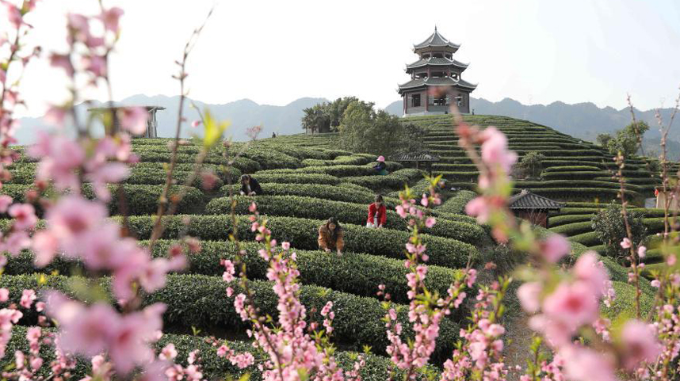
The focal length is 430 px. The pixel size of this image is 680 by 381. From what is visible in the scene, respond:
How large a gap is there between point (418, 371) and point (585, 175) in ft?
121

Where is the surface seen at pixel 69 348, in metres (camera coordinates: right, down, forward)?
(-0.57, 0.33, 0.90)

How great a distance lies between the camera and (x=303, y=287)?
7188mm

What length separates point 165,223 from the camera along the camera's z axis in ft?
5.19

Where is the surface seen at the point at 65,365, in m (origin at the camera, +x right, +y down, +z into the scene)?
(-1.99, 1.27, 3.11)

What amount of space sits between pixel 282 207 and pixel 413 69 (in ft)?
203

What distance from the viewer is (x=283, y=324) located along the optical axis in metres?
3.29

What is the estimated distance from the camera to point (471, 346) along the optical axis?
3.05 metres

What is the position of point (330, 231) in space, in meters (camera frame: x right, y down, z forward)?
(-0.19, 0.85, 8.84)

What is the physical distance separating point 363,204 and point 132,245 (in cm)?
1217

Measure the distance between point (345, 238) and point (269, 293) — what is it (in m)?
3.16

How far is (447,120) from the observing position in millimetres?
56125

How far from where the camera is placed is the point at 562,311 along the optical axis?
0.85 meters

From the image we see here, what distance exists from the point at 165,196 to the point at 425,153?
3209 cm

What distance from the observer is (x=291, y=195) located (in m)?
13.2

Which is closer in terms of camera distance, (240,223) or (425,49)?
(240,223)

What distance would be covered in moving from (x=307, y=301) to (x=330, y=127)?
52.9 metres

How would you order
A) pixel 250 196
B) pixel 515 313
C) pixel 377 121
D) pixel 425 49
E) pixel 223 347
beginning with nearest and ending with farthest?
1. pixel 223 347
2. pixel 515 313
3. pixel 250 196
4. pixel 377 121
5. pixel 425 49

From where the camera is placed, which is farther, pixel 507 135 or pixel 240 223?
pixel 507 135

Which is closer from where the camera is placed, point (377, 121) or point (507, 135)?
point (377, 121)

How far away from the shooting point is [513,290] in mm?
9766

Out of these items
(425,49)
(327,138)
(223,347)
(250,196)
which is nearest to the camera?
(223,347)

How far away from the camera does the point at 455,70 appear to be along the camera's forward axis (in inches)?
2736
